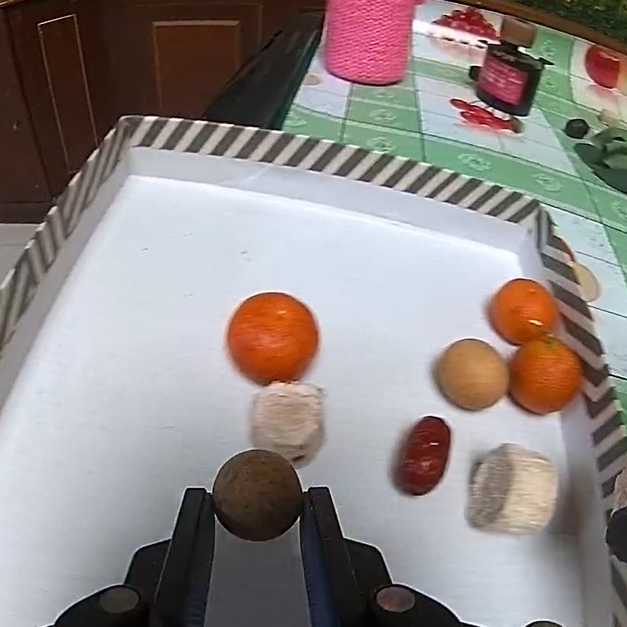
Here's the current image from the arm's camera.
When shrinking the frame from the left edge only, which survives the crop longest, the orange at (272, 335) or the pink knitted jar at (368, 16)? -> the pink knitted jar
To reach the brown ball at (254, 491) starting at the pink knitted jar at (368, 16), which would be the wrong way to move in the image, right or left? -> right
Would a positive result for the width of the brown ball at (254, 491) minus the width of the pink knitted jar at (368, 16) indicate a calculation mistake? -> yes
